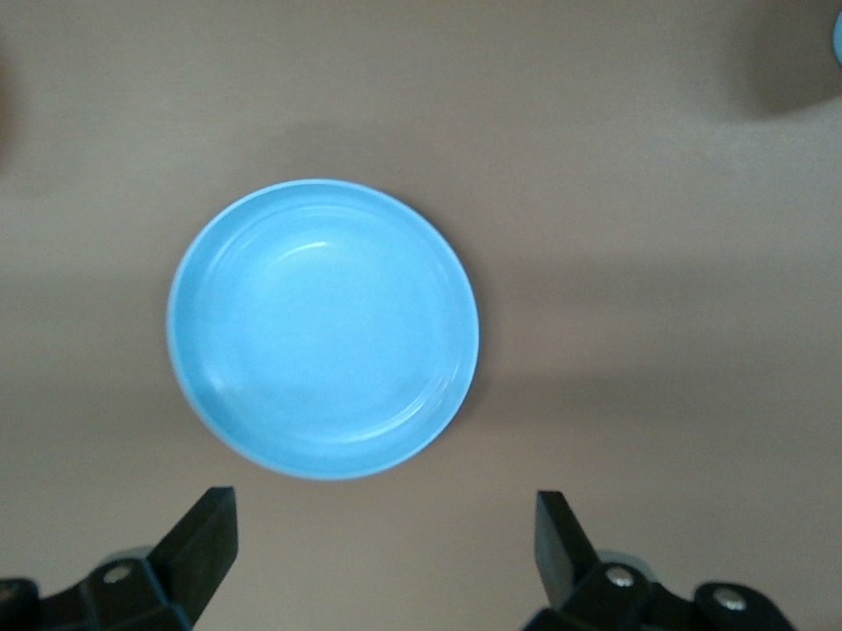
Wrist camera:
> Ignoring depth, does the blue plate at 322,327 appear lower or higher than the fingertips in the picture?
higher
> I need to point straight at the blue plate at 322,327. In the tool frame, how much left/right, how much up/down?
5.5 centimetres to the left / 3.2 centimetres up
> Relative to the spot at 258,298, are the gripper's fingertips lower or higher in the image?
lower
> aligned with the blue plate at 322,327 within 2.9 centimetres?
no
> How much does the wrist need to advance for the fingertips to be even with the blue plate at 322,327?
about 18.4 centimetres
